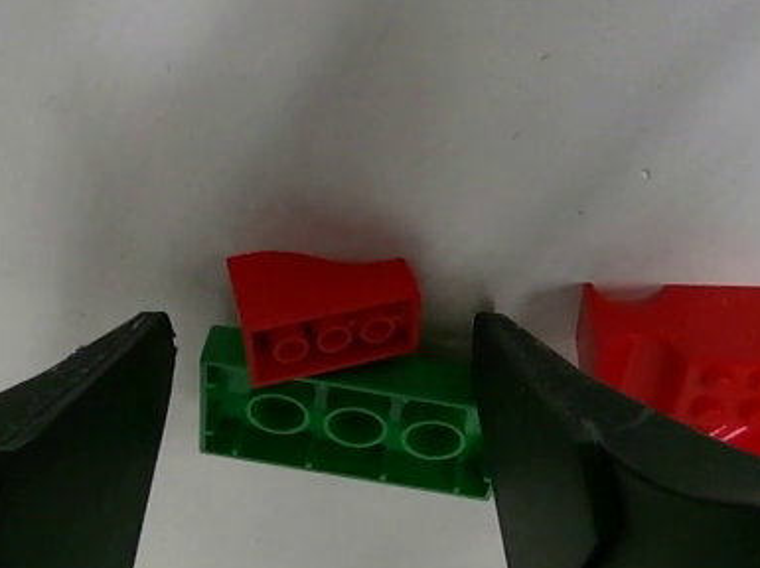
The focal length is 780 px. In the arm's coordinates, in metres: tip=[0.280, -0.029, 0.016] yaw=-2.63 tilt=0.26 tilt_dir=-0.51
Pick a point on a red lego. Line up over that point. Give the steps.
Red lego: at (316, 314)
Going straight down, the gripper lands at: (316, 329)
Error right in the picture ~ 0.002 m
Error up in the picture ~ 0.015 m
Picture right, in the arm's axes = (cos(yaw), sin(yaw)) = (cos(-2.63), sin(-2.63)) = (-0.872, -0.490)
Picture up, in the arm's axes = (-sin(yaw), cos(yaw)) = (0.490, -0.872)
Move = error right * picture right + error up * picture up = 0.002 * (-0.872, -0.490) + 0.015 * (0.490, -0.872) = (0.006, -0.014) m
Target = tip + move = (0.280, -0.029) + (0.006, -0.014) = (0.286, -0.043) m
Length of the move = sqrt(0.006**2 + (-0.014)**2) = 0.015 m
Lined up to begin with (within 0.02 m)? 0.015 < 0.02, so yes
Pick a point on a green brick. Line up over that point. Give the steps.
Green brick: at (395, 421)
Going straight down, the gripper lands at: (316, 329)
Error right in the picture ~ 0.016 m
Error up in the picture ~ -0.020 m
Picture right, in the arm's axes = (cos(yaw), sin(yaw)) = (cos(-2.63), sin(-2.63)) = (-0.872, -0.490)
Picture up, in the arm's axes = (-sin(yaw), cos(yaw)) = (0.490, -0.872)
Move = error right * picture right + error up * picture up = 0.016 * (-0.872, -0.490) + (-0.020) * (0.490, -0.872) = (-0.024, 0.010) m
Target = tip + move = (0.280, -0.029) + (-0.024, 0.010) = (0.256, -0.019) m
Length of the move = sqrt((-0.024)**2 + 0.010**2) = 0.026 m
Lined up to begin with (within 0.02 m)? 0.026 >= 0.02, so no
